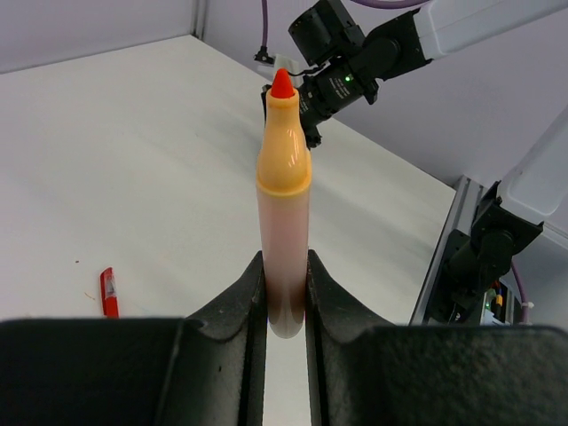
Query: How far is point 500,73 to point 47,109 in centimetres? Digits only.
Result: 75.5
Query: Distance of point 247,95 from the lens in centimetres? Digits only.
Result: 70.9
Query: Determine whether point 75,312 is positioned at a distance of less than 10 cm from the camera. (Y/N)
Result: N
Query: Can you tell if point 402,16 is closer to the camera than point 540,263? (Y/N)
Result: Y
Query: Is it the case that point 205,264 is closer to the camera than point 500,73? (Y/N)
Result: Y
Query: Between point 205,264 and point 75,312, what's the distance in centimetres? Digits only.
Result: 13.8
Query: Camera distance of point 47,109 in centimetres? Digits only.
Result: 50.9
